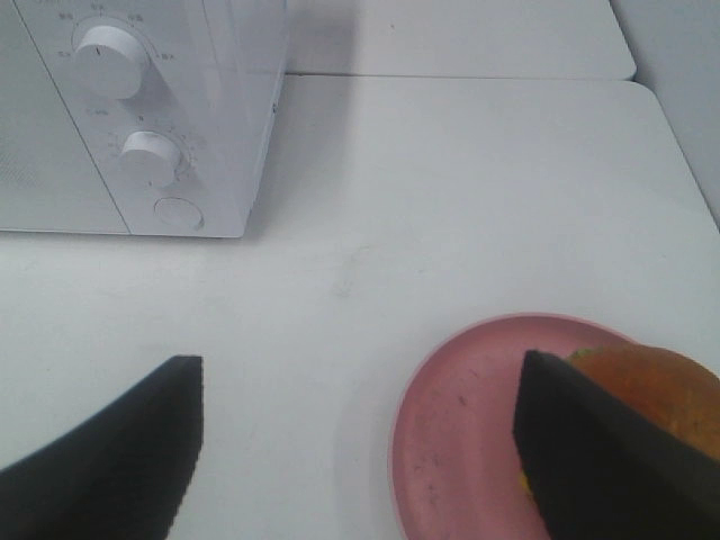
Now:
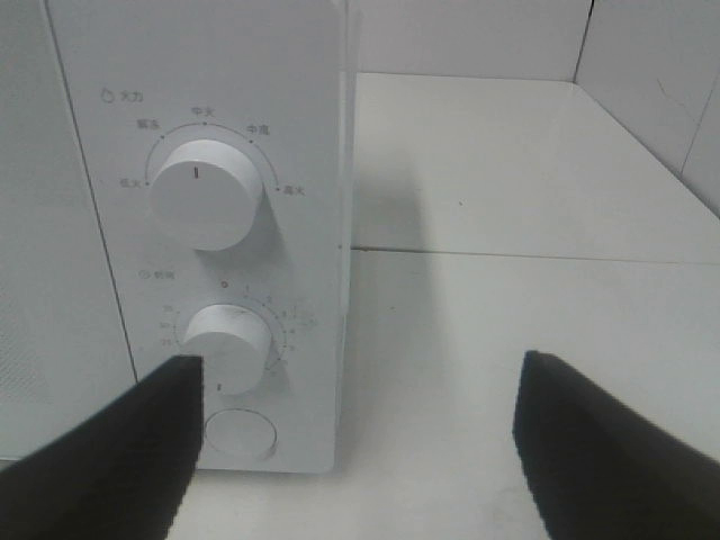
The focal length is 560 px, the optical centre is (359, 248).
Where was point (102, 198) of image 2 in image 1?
[50, 63]
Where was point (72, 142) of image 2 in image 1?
[22, 28]
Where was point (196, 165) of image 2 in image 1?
[96, 47]
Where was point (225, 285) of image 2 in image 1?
[141, 118]
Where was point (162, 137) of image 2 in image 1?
[76, 24]
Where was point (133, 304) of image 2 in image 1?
[87, 130]
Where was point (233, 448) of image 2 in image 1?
[176, 222]
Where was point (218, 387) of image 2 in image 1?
[150, 183]
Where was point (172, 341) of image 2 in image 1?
[117, 155]
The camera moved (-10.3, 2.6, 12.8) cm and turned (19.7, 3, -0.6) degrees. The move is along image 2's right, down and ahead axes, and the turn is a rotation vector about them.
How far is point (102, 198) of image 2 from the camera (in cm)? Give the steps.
Same point in image 1: (50, 63)
Lens distortion: small
With the camera's turn undone = (50, 63) rotated by (-19.7, -3, 0.6) degrees = (29, 256)
Shift in x = 29 - 102 = -73 px
Pixels from centre = 29 - 359 = -330 px
Depth = (focal length * move right - pixels from centre * move ahead) / shift = (560 * (-10.3) - (-330) * 12.8) / (-73) = (-5768 - (-4224)) / (-73) = -1544 / (-73) = 21.2 cm
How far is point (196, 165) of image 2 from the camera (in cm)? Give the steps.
Same point in image 1: (96, 47)
Lens distortion: small
With the camera's turn undone = (96, 47) rotated by (-19.7, -3, 0.6) degrees = (78, 242)
Shift in x = 78 - 196 = -118 px
Pixels from centre = 78 - 359 = -281 px
Depth = (focal length * move right - pixels from centre * move ahead) / shift = (560 * (-10.3) - (-281) * 12.8) / (-118) = (-5768 - (-3596.8)) / (-118) = -2171.2 / (-118) = 18.4 cm
